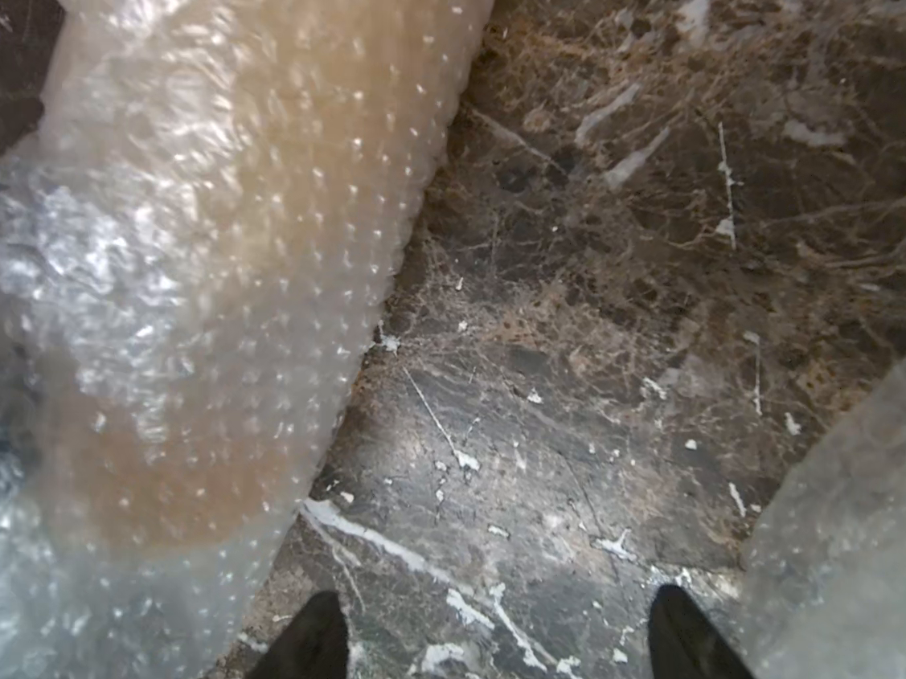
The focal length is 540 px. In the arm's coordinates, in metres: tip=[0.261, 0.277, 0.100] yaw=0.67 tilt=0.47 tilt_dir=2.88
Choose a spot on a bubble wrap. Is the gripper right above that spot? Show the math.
Bubble wrap: at (164, 278)
Where the gripper would land: (577, 448)
Gap right in the picture: about -0.077 m
Gap up in the picture: about 0.054 m
Picture right, in the arm's axes = (cos(yaw), sin(yaw)) = (cos(0.67), sin(0.67)) = (0.784, 0.621)
Picture up, in the arm's axes = (-sin(yaw), cos(yaw)) = (-0.621, 0.784)
Move = gap right * picture right + gap up * picture up = -0.077 * (0.784, 0.621) + 0.054 * (-0.621, 0.784) = (-0.094, -0.005) m
Goal = tip + move = (0.261, 0.277) + (-0.094, -0.005) = (0.167, 0.272) m
Length of the move = sqrt((-0.094)^2 + (-0.005)^2) = 0.094 m
Lined up (within 0.02 m)? 0.094 >= 0.02, so no
